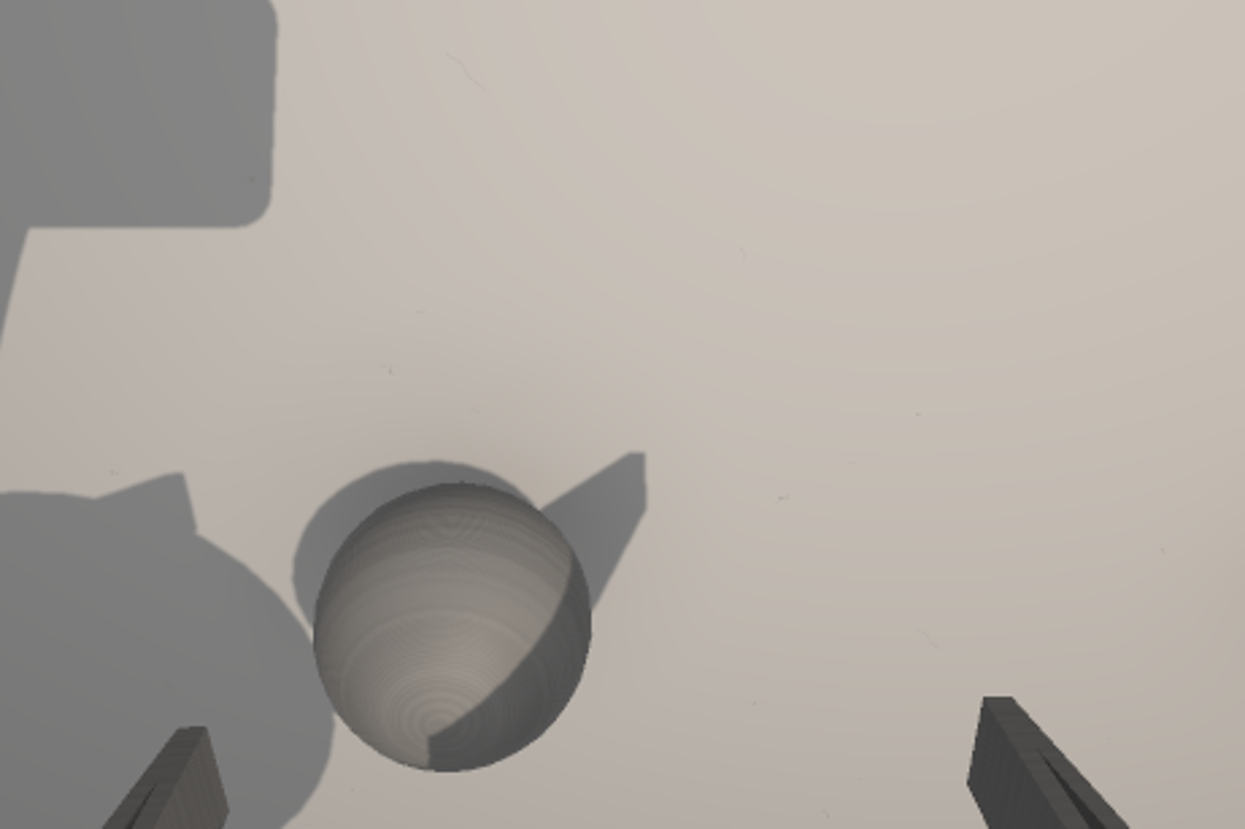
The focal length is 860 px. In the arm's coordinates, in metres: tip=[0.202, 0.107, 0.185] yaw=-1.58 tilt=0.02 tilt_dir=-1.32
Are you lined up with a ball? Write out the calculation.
Ball: pixel (452, 627)
Spot straight below the gripper: (569, 383)
Gap right in the picture ≈ -0.023 m
Gap up in the picture ≈ -0.022 m
Picture right, in the arm's axes = (cos(yaw), sin(yaw)) = (cos(-1.58), sin(-1.58)) = (-0.009, -1.000)
Picture up, in the arm's axes = (-sin(yaw), cos(yaw)) = (1.000, -0.009)
Move = gap right × picture right + gap up × picture up = -0.023 × (-0.009, -1.000) + (-0.022) × (1.000, -0.009) = (-0.022, 0.023) m
Target = tip + move = (0.202, 0.107) + (-0.022, 0.023) = (0.180, 0.130) m
Length of the move = √((-0.022)² + 0.023²) = 0.032 m
Lined up (within 0.02 m)? 0.032 ≥ 0.02, so no
